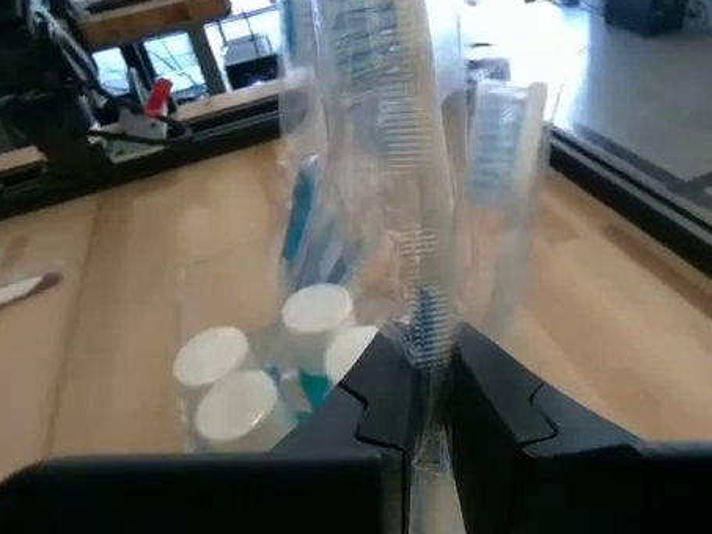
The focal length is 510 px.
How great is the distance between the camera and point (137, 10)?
54.64 inches

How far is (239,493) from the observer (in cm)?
3.5

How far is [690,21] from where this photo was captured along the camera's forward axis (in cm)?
269.4

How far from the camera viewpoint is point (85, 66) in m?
0.456

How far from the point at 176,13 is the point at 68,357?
4.373ft

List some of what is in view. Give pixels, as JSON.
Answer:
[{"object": "wrapped toothbrush", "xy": [392, 168]}]

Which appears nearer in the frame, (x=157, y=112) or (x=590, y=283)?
(x=590, y=283)

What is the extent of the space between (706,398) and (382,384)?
206 millimetres

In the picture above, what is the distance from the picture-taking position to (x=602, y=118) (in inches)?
84.11

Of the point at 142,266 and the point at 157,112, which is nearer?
the point at 142,266

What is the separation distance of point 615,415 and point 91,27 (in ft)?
5.365

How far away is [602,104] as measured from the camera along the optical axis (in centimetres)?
223.4

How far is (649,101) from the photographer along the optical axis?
2.180 meters

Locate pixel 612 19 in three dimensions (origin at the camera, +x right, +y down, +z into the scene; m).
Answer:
(1.499, -1.447, 2.873)

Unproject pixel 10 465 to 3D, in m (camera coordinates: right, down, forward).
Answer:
(-0.168, 0.097, 0.259)

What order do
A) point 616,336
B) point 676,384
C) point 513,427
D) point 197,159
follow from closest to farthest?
point 513,427
point 676,384
point 616,336
point 197,159

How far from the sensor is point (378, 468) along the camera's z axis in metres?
0.035

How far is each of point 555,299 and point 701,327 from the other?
0.070 meters
